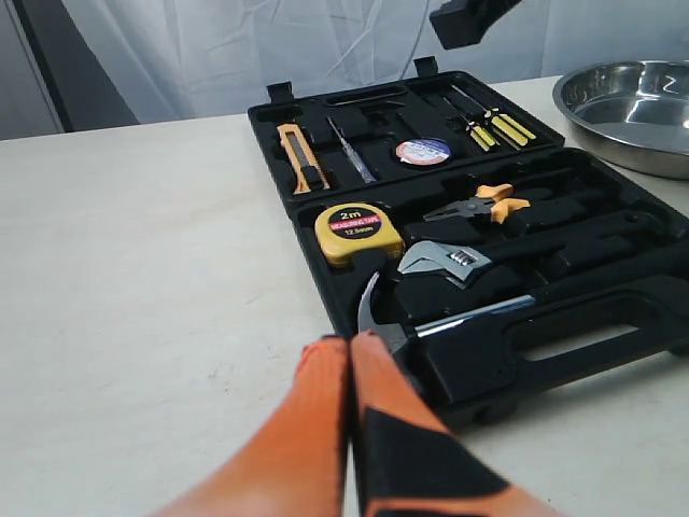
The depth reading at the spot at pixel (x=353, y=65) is 79.1 centimeters.
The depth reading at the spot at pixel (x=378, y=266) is 37.4 centimeters.
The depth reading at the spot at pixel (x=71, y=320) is 39.2 centimeters.
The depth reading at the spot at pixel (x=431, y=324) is 31.4 centimeters.
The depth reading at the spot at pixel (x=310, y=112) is 61.9 centimeters.
